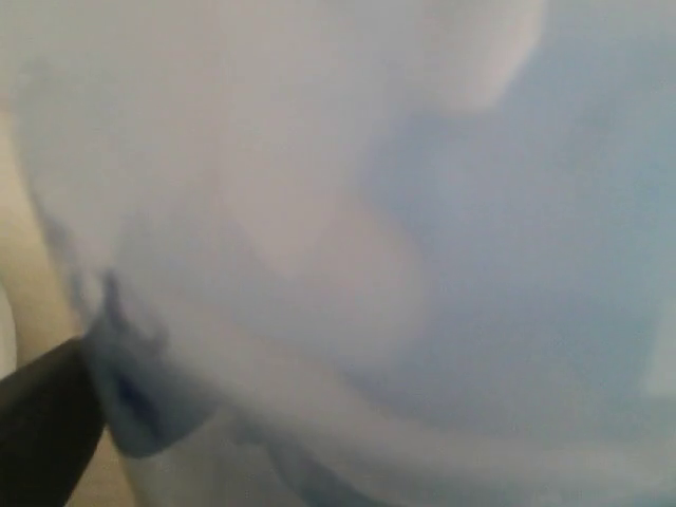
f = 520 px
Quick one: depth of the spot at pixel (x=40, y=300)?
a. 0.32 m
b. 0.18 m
b.
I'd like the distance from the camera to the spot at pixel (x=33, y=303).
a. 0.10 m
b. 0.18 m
b.
